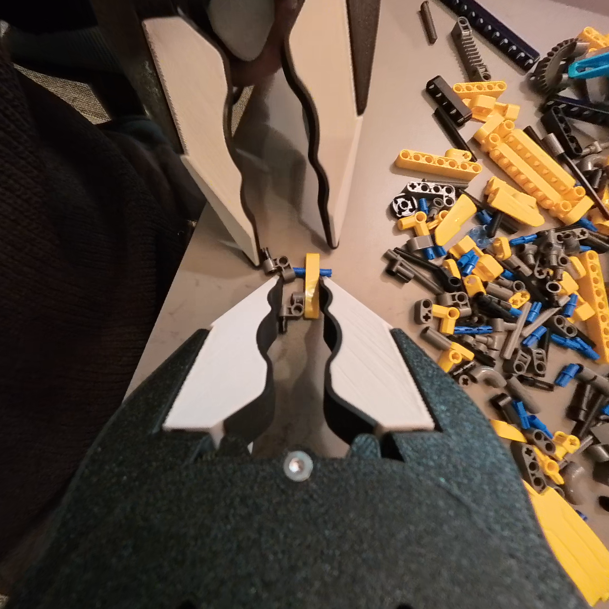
**The short yellow beam at [311, 290] and the surface at [368, 352]: which one is nearer to the camera? Tell me briefly.**
The surface at [368, 352] is the nearer one.

**The surface at [593, 227] and the surface at [187, 154]: which one is nearer to the camera? Tell me briefly.**
The surface at [187, 154] is the nearer one.

**The surface at [579, 549] and the surface at [482, 108]: which one is nearer to the camera? Tell me briefly.**
The surface at [579, 549] is the nearer one.

**The surface at [356, 3] and the grey table at [379, 197]: which one is nearer to the camera? Tell me briefly.**
The surface at [356, 3] is the nearer one.

